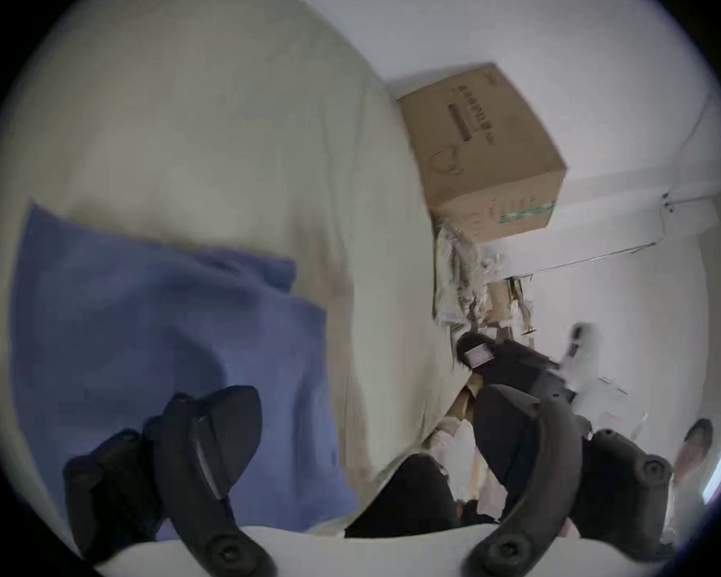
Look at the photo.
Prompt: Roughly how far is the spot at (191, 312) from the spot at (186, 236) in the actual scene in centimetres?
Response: approx. 5.5 centimetres

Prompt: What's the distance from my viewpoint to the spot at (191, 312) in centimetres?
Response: approx. 10.5 centimetres

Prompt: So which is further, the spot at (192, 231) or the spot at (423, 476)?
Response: the spot at (423, 476)

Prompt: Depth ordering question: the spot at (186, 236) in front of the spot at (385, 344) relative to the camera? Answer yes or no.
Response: yes

